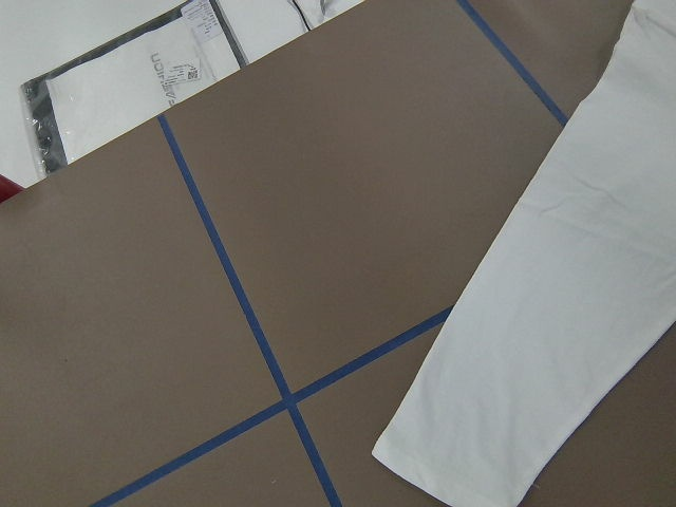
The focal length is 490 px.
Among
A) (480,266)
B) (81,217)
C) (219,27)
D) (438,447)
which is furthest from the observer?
(219,27)

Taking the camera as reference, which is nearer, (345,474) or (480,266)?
(345,474)

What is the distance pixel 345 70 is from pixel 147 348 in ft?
1.31

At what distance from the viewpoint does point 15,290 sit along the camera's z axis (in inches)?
23.02

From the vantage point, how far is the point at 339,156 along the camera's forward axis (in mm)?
568

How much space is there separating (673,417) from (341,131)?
43.7 cm

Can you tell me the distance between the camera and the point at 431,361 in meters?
0.48

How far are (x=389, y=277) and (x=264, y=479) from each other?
233mm

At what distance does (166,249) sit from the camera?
0.57 m

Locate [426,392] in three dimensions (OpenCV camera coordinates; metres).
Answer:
(0.084, 0.131, 0.473)

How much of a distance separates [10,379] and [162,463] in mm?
212

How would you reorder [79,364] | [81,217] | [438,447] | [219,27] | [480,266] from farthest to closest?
[219,27] → [81,217] → [79,364] → [480,266] → [438,447]

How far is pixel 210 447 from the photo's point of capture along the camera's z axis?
491mm

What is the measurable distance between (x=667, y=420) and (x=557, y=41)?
1.372 feet

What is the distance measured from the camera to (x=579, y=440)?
0.44 metres

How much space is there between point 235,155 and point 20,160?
42.1 centimetres

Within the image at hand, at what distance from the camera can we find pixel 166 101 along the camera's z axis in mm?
761

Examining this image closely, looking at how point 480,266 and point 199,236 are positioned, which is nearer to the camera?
point 480,266

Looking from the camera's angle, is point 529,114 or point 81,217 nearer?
point 529,114

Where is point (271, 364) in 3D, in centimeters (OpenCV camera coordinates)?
(-6.9, 11.2, 50.6)

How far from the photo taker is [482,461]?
44.6 cm

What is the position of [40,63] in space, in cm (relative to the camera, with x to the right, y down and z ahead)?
(-50.7, -32.8, 83.2)

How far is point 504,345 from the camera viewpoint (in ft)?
1.55
